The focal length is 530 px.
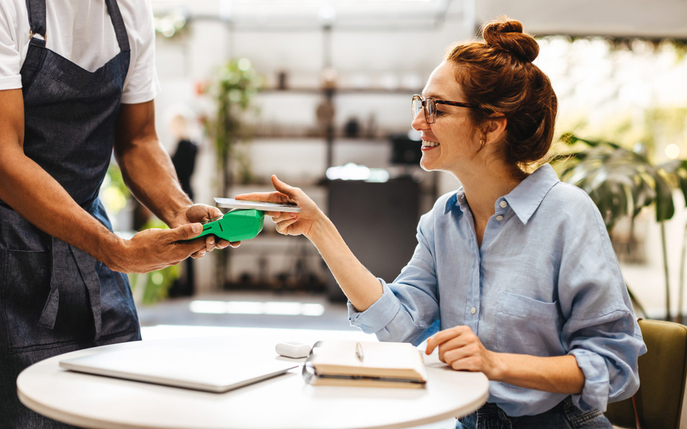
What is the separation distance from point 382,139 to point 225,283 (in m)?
2.73

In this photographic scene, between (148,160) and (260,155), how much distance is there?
18.5 ft

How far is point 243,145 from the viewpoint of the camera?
6992 millimetres

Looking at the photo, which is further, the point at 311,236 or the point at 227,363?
the point at 311,236

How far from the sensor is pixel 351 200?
566cm

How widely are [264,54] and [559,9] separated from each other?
12.6ft

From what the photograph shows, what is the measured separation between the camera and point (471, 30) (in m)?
5.14

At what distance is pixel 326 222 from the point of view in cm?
142

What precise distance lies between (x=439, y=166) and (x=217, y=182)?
563 centimetres

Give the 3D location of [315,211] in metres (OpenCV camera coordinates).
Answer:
(-0.07, -0.01, 1.41)

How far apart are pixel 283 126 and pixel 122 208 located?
7.55 ft

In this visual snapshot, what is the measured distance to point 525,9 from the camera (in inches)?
189

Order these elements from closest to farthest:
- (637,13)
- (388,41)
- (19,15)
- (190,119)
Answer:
1. (19,15)
2. (637,13)
3. (190,119)
4. (388,41)

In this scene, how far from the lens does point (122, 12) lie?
4.80 ft

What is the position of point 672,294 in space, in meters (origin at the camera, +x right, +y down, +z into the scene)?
(3.13, 0.76, 5.08)

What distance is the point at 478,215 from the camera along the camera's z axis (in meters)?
1.44

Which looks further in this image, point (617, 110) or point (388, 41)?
point (388, 41)

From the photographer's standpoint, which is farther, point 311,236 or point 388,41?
point 388,41

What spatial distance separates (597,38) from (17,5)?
16.8 feet

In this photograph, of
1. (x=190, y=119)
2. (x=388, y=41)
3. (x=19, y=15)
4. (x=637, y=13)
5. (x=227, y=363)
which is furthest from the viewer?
(x=388, y=41)

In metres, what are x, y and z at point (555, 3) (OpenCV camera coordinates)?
(1.91, -1.90, 4.81)

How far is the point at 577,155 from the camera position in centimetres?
245

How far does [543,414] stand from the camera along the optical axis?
1229 mm
